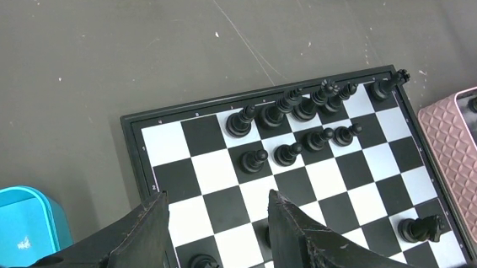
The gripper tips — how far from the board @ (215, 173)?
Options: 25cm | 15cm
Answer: 15cm
